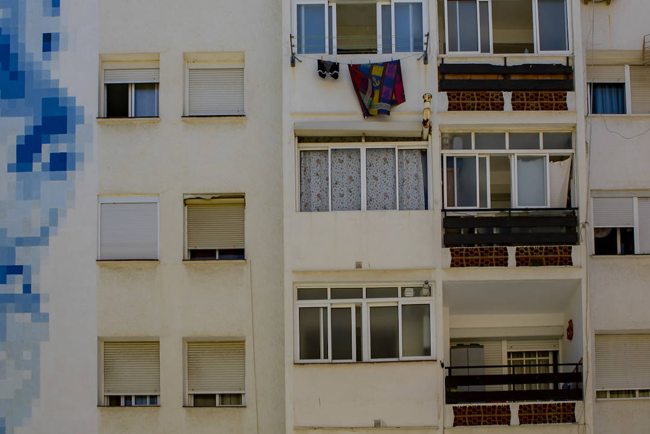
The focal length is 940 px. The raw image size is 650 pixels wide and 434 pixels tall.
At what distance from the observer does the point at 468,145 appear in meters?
17.6

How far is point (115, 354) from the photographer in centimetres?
1778

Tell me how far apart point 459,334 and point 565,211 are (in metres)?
3.14

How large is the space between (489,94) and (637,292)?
4.66 metres

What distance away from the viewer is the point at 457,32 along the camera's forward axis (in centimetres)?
1787

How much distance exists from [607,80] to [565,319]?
16.0 feet

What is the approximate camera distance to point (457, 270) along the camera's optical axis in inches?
667

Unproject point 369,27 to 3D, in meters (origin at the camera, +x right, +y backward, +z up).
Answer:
(0.86, -17.79, 3.61)

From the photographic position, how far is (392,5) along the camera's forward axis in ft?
58.1

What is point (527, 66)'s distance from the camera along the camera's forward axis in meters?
17.6

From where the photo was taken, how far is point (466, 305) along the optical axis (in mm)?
17910

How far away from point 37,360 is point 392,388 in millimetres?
6679

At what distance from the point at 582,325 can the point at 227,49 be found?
8483mm

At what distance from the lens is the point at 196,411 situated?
17369 mm

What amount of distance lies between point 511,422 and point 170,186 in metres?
7.67

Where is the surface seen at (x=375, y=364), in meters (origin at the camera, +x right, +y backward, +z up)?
(0.90, -16.66, -2.60)

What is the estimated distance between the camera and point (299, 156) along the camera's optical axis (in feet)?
57.4

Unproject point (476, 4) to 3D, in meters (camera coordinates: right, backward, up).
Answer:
(2.89, -17.89, 4.06)
